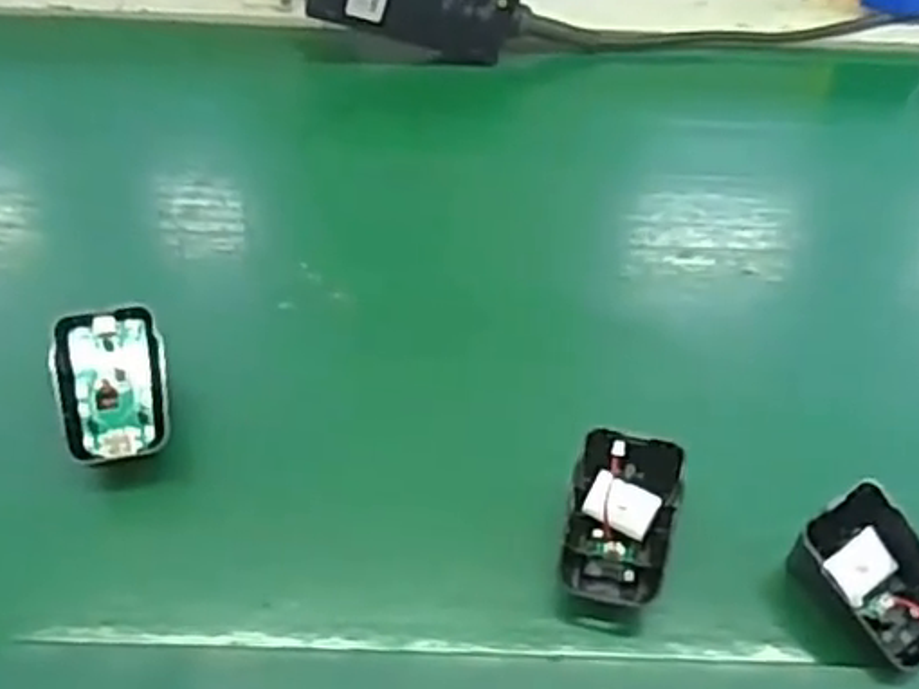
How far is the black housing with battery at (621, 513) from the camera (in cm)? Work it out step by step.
Endpoints: (636, 436), (600, 617)
Physical size ≈ 7.5 cm
Size in pixels = sqrt((636 - 600)^2 + (617 - 436)^2) = 185 px
Focal length ≈ 1060 px
Depth = focal length * physical size / size in pixels = 1060 * 7.5 / 185 = 43.0 cm
